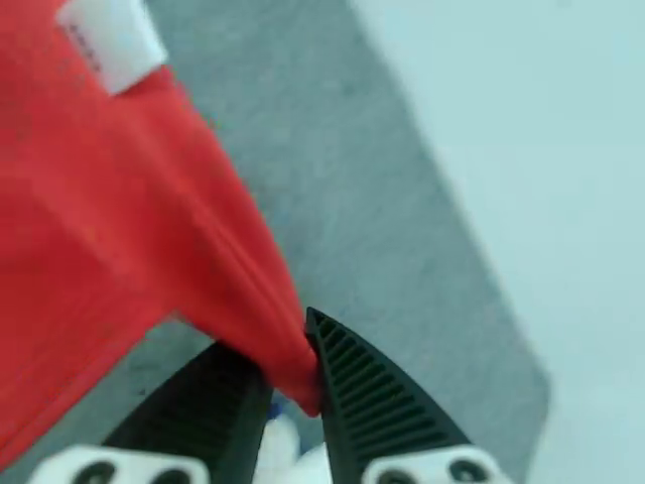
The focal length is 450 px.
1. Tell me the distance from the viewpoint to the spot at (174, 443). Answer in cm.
Somewhere near 8.0 centimetres.
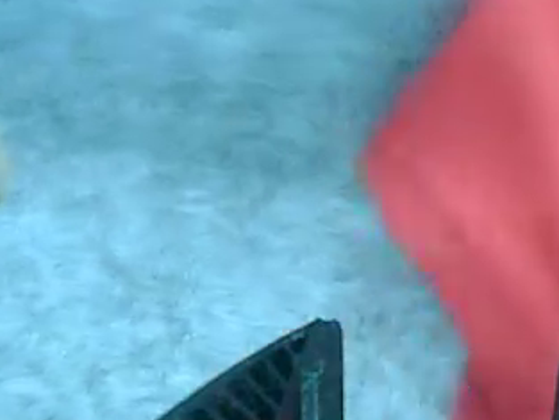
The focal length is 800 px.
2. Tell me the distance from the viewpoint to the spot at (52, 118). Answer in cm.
Somewhere near 16.7 centimetres.
